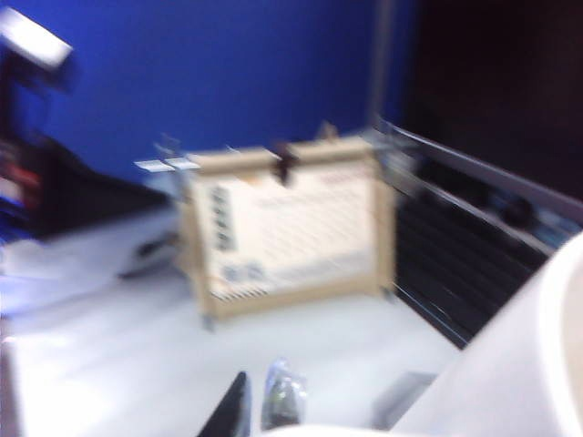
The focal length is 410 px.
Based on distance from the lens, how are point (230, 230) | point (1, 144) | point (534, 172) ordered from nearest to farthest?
point (1, 144), point (534, 172), point (230, 230)

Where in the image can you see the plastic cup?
(506,371)

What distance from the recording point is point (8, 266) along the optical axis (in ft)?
1.574

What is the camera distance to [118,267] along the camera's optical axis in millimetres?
477

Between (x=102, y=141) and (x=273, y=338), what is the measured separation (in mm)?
316

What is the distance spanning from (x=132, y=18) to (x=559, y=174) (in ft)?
1.472

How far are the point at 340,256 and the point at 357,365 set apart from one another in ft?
0.334

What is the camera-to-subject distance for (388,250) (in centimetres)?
41.5

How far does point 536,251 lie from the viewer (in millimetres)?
433

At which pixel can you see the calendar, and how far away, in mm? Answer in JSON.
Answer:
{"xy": [291, 228], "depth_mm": 394}

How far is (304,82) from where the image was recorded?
0.623 m

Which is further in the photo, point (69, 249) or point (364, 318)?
point (69, 249)

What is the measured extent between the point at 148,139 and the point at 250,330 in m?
0.286

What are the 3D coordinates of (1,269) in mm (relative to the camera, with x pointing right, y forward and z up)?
(-338, 475, -59)

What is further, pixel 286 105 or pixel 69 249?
pixel 286 105

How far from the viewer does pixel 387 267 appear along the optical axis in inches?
16.55

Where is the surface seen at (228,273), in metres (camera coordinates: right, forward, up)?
(-0.065, 0.393, -0.054)

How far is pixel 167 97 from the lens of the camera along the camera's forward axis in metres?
0.522

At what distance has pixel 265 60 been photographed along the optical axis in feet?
1.868
